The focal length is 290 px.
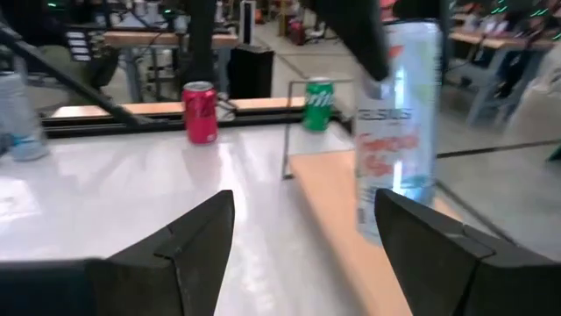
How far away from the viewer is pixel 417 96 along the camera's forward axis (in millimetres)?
184

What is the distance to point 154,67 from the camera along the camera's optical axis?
2883 millimetres

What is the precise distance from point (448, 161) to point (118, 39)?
2635mm

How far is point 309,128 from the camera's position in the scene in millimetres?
702

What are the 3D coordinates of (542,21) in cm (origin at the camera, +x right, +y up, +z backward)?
(245.7, 125.6, -263.4)

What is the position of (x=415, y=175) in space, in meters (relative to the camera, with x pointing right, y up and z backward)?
(0.094, -0.014, -0.197)

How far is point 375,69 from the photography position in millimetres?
180

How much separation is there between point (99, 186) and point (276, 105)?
0.503 m

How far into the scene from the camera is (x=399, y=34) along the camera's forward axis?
0.176m

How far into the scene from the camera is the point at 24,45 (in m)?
0.529

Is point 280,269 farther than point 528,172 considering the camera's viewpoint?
No

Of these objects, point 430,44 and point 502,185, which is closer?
point 430,44

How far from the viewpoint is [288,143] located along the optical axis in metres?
0.652

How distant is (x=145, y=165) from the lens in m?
0.542

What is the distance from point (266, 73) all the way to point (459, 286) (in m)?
2.960

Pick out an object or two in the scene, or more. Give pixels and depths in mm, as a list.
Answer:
- can (396, 132): 190 mm
- board (345, 206): 404 mm

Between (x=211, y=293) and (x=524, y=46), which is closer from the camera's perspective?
(x=211, y=293)

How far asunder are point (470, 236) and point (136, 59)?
7.764 ft
